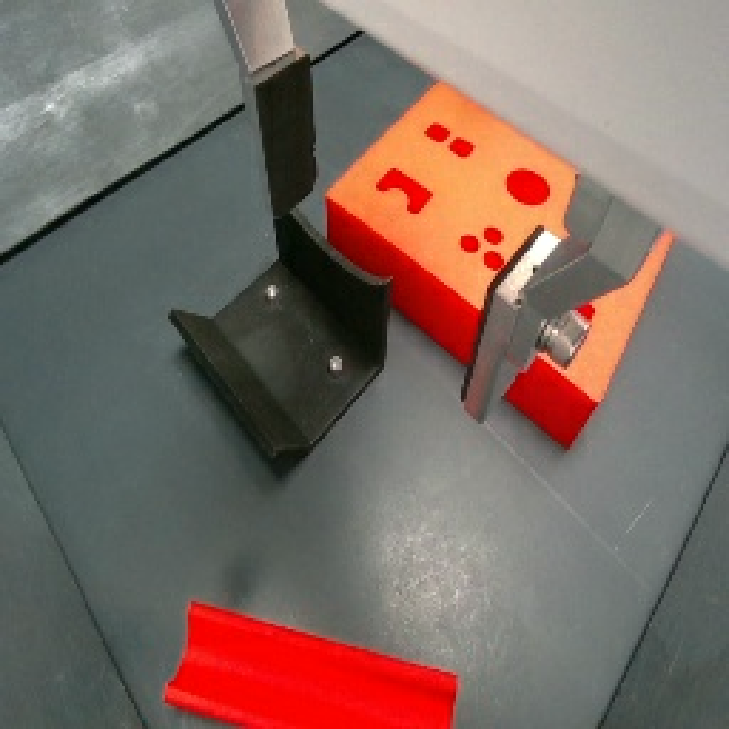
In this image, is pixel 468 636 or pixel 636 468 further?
pixel 636 468

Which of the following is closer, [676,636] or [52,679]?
[52,679]

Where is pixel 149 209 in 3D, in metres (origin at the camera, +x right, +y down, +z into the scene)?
(-0.196, -0.111, 0.419)

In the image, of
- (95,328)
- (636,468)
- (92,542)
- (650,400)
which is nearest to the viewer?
(92,542)

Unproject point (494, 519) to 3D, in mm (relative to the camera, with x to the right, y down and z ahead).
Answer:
(91, 77, 293)

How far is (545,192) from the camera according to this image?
1.203ft

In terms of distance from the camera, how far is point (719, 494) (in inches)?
11.36

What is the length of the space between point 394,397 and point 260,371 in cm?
10.1

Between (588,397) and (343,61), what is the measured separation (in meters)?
0.423

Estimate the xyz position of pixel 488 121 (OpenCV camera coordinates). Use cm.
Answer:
(12.0, -16.6, 40.1)

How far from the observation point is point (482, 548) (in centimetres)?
28.4

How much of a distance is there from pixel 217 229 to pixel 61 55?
185 mm

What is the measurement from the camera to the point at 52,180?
399 millimetres

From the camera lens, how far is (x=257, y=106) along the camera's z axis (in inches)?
6.14

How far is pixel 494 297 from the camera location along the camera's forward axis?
0.377 feet

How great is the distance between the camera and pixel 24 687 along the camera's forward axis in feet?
0.708

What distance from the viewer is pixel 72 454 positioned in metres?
0.310

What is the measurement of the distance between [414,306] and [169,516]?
0.689 ft

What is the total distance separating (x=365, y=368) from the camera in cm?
33.6

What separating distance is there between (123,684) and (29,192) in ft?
1.082

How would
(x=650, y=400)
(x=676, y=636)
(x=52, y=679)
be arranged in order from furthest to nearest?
1. (x=650, y=400)
2. (x=676, y=636)
3. (x=52, y=679)

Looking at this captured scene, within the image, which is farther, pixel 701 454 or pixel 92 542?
pixel 701 454

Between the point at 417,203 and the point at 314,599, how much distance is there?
24.3cm
